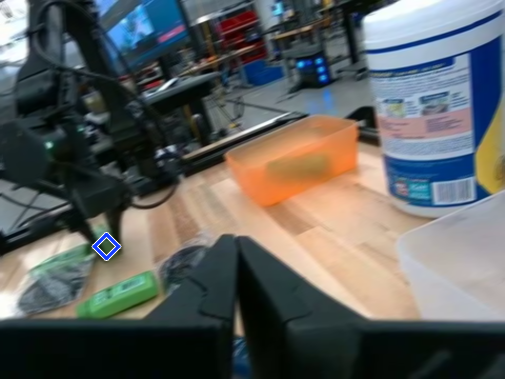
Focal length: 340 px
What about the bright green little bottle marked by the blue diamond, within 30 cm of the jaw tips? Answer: nope
